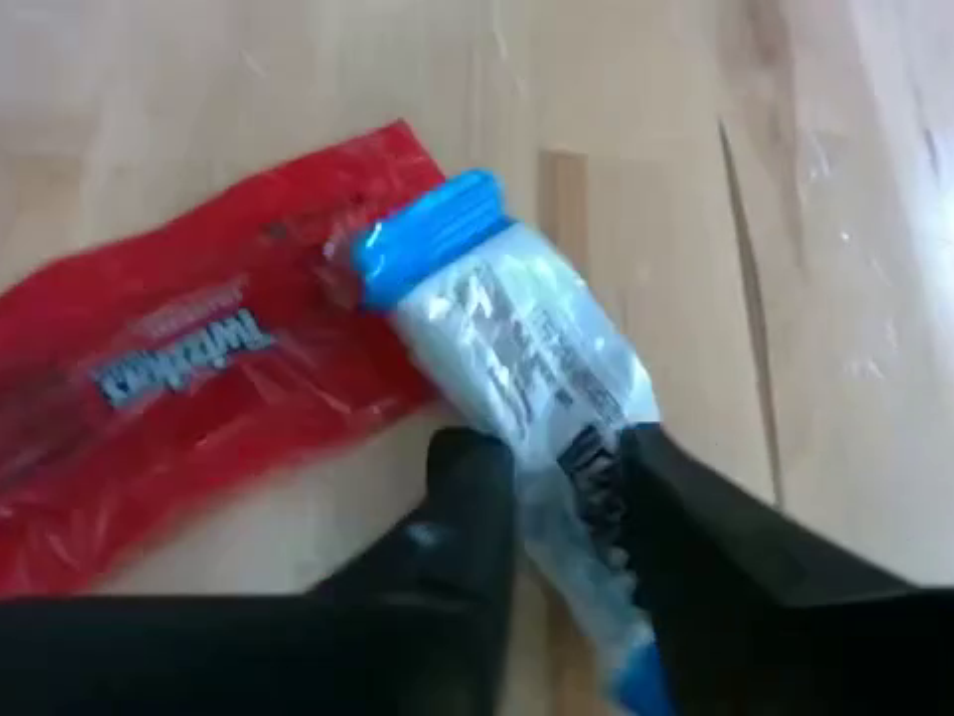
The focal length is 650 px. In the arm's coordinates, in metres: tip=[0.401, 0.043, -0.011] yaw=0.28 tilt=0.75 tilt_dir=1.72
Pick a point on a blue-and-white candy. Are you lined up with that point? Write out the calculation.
Blue-and-white candy: pixel (515, 368)
Spot straight below the gripper: (585, 464)
Error right in the image ~ -0.013 m
Error up in the image ~ 0.011 m
Image right, in the arm's axes = (cos(yaw), sin(yaw)) = (cos(0.28), sin(0.28)) = (0.961, 0.276)
Image up, in the arm's axes = (-sin(yaw), cos(yaw)) = (-0.276, 0.961)
Move = error right * image right + error up * image up = -0.013 * (0.961, 0.276) + 0.011 * (-0.276, 0.961) = (-0.016, 0.007) m
Goal = tip + move = (0.401, 0.043) + (-0.016, 0.007) = (0.385, 0.050) m
Length of the move = sqrt((-0.016)**2 + 0.007**2) = 0.017 m
Lined up (within 0.02 m)? 0.017 < 0.02, so yes
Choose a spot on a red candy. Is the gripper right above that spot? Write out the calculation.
Red candy: pixel (150, 388)
Spot straight below the gripper: (585, 464)
Error right in the image ~ -0.066 m
Error up in the image ~ 0.006 m
Image right, in the arm's axes = (cos(yaw), sin(yaw)) = (cos(0.28), sin(0.28)) = (0.961, 0.276)
Image up, in the arm's axes = (-sin(yaw), cos(yaw)) = (-0.276, 0.961)
Move = error right * image right + error up * image up = -0.066 * (0.961, 0.276) + 0.006 * (-0.276, 0.961) = (-0.065, -0.012) m
Goal = tip + move = (0.401, 0.043) + (-0.065, -0.012) = (0.336, 0.031) m
Length of the move = sqrt((-0.065)**2 + (-0.012)**2) = 0.066 m
Lined up (within 0.02 m)? 0.066 >= 0.02, so no
